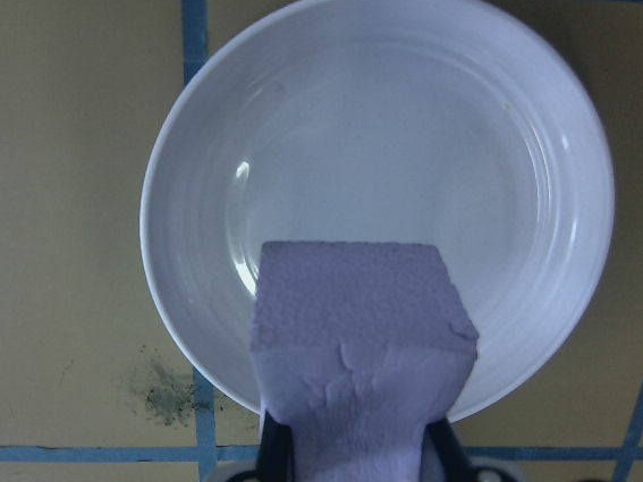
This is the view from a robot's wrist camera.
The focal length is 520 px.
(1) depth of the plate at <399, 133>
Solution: 22.9 centimetres
